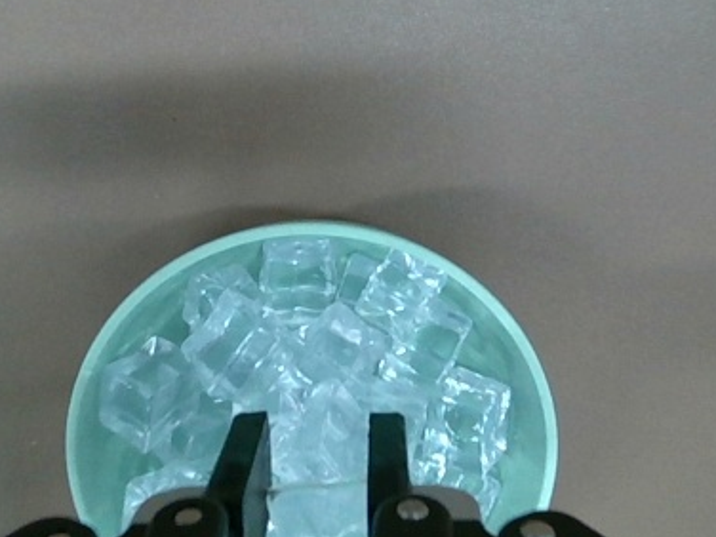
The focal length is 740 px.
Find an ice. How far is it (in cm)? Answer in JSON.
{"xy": [299, 267], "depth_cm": 20.3}
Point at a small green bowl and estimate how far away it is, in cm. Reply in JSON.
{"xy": [101, 463], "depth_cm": 20.6}
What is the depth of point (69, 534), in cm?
11.0
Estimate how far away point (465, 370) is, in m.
0.215
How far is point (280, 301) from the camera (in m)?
0.205
